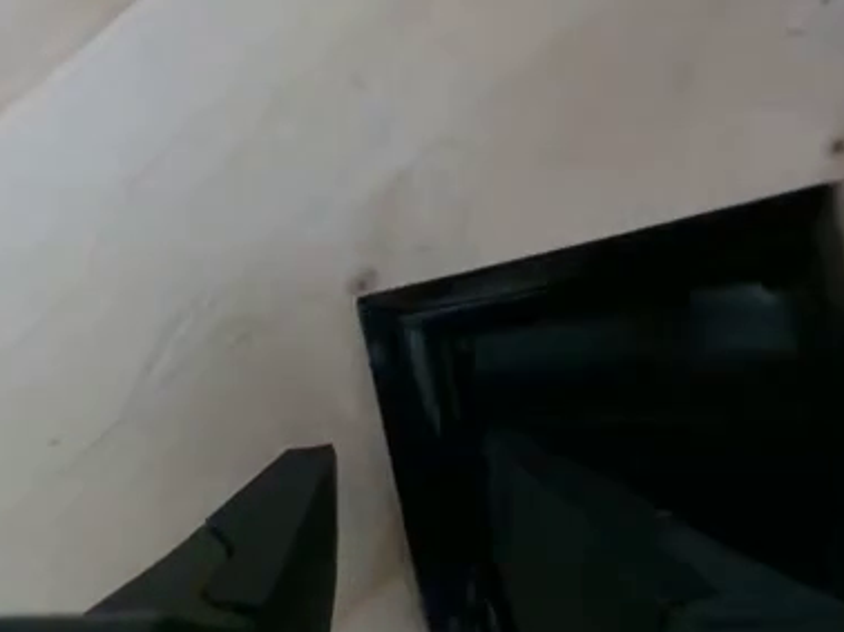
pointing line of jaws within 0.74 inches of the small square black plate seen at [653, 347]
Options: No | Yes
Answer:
No
